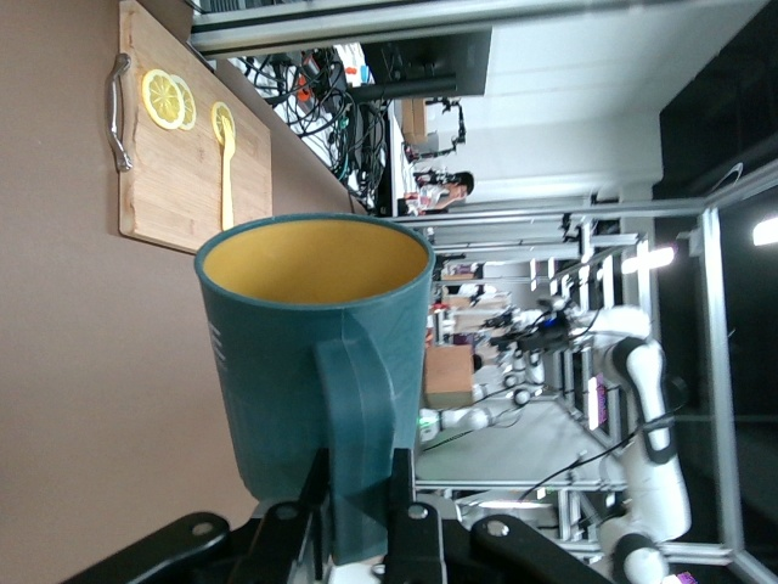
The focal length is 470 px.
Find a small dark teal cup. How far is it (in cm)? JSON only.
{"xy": [338, 364], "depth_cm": 12.5}
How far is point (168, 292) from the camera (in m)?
0.529
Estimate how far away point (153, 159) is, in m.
0.491
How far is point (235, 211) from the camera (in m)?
0.660
